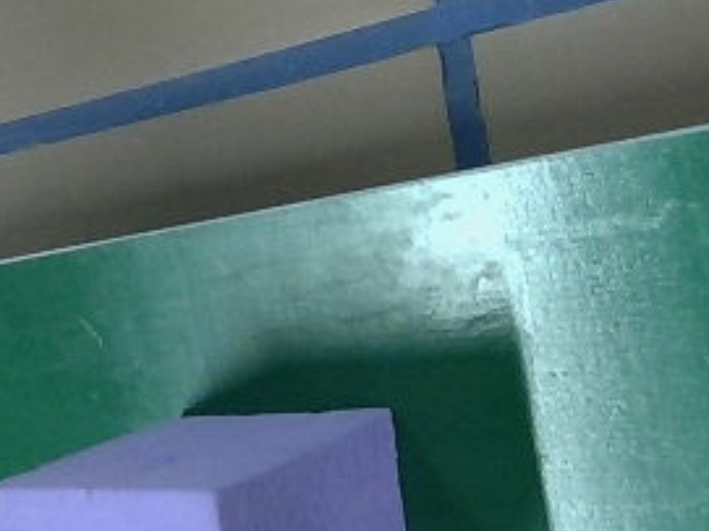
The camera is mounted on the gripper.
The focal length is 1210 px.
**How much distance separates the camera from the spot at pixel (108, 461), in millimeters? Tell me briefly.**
Its depth is about 248 mm.

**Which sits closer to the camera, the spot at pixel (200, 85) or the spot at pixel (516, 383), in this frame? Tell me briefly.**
The spot at pixel (516, 383) is closer to the camera.

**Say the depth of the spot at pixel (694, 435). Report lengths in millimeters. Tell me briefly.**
Roughly 222 mm from the viewpoint.

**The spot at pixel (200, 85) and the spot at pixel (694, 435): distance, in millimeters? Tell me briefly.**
The distance is about 193 mm.

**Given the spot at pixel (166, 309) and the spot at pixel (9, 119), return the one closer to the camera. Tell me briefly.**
That would be the spot at pixel (166, 309).

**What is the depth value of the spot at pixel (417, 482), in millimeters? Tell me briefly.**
Roughly 254 mm.

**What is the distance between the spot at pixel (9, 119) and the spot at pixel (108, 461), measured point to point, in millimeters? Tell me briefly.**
approx 187 mm

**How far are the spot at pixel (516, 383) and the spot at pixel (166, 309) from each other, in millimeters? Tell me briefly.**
Close to 89 mm.

